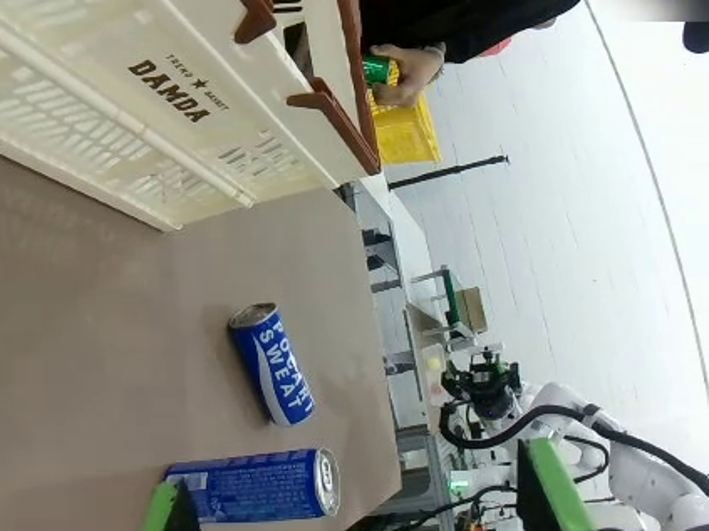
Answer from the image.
Depth to the point at (104,183), please. [m]
0.419

Depth to the point at (548,81), please. [m]
3.887

Depth to the cream Shopping basket at (2,77), please. [m]
0.273

Depth to the point at (590,273), please. [m]
3.675

